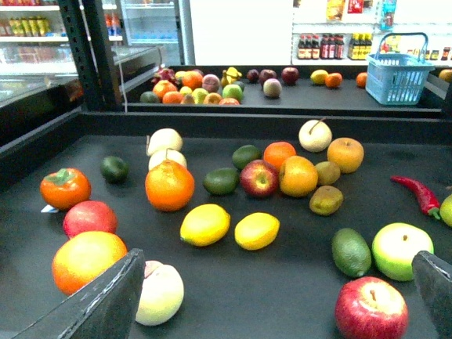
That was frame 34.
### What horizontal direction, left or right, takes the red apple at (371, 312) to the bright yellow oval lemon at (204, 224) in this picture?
Left

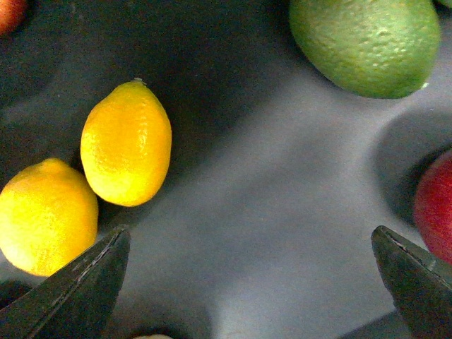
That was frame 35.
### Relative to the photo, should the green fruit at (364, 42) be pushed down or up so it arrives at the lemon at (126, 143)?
Down

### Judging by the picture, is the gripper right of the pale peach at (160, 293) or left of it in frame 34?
Right

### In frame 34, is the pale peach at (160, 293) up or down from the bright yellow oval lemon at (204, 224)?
Down

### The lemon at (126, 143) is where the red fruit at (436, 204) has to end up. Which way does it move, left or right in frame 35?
Left

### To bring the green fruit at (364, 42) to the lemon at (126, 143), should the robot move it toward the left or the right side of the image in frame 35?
Left

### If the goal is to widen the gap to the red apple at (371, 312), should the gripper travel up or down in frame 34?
Up

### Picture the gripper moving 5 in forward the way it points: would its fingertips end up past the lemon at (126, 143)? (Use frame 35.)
Yep

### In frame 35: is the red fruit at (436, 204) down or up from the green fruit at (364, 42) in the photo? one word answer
Down

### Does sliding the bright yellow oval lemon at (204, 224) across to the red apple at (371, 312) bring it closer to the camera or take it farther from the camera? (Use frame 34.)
Closer

